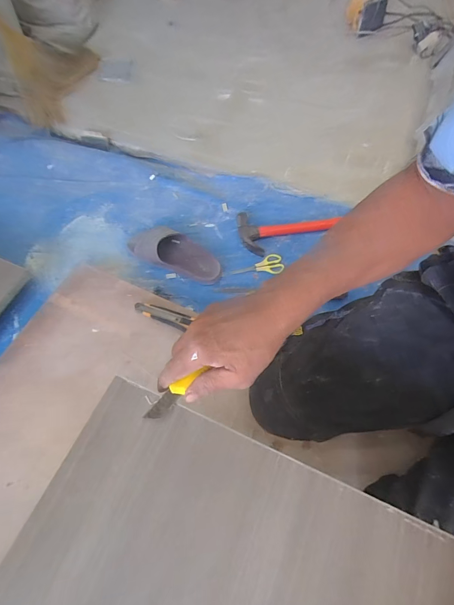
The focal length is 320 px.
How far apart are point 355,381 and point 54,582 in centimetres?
37.7

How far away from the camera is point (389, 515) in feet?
0.911

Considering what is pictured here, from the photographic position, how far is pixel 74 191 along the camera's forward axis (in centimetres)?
87.7

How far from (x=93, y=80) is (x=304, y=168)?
79.4 centimetres

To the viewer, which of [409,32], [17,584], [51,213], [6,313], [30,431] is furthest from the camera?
[409,32]

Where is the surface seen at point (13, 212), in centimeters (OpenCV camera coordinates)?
(-57.2, -24.1, 84.8)

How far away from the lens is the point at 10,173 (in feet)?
2.971

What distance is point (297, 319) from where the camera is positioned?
0.305 metres

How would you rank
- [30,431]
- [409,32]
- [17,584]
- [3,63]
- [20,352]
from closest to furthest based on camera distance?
[17,584] < [30,431] < [20,352] < [3,63] < [409,32]

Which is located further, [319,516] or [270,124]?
[270,124]

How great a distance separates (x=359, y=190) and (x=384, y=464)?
0.669 meters

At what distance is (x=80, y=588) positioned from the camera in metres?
0.260

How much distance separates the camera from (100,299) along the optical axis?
0.693m

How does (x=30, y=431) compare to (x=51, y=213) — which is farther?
(x=51, y=213)

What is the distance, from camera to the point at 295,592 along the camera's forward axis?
25.5 centimetres

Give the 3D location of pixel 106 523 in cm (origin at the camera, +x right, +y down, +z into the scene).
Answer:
(-10.6, 19.4, 27.8)

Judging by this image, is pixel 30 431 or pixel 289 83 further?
pixel 289 83

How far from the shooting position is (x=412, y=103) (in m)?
1.001

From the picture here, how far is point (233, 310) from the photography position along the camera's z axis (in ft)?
1.055

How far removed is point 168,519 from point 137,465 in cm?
5.4

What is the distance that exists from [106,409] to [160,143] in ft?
2.879

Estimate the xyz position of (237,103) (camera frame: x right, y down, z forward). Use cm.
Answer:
(3.4, -66.5, 105.9)

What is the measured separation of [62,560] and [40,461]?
0.351 m
